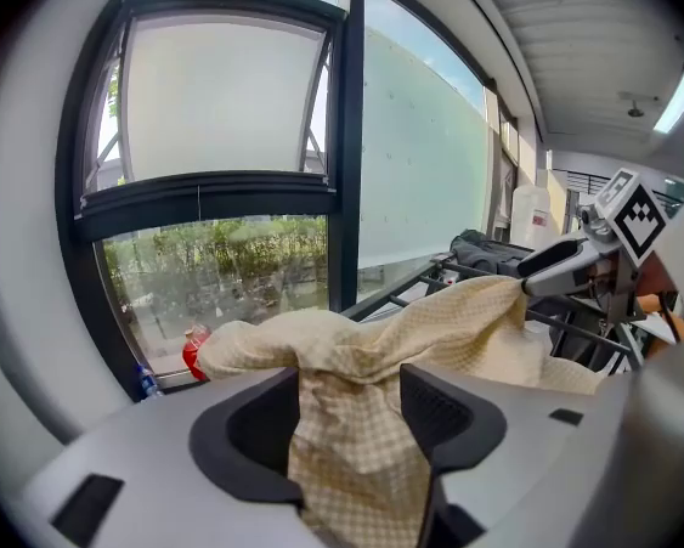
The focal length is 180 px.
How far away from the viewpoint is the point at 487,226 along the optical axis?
1465 millimetres

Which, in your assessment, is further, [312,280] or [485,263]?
[312,280]

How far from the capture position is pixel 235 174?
457 mm

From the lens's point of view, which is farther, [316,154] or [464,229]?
[464,229]

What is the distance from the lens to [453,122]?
932mm

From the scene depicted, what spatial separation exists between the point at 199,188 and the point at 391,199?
0.79 m

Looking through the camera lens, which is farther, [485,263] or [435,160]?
[435,160]

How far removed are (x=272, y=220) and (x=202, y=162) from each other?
1.011ft

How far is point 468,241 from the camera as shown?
0.64m

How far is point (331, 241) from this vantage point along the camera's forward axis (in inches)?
27.71

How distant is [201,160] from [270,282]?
493 millimetres

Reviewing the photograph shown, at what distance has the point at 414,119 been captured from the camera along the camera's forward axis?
77.9 cm

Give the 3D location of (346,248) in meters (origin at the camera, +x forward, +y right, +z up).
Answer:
(0.686, 0.018, 0.096)

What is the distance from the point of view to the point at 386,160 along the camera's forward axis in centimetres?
77.5

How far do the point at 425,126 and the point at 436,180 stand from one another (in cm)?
32.5

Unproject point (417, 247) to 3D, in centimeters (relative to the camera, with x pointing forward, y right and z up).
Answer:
(106.7, 45.8, 16.6)

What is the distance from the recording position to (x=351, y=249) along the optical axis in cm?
69.7
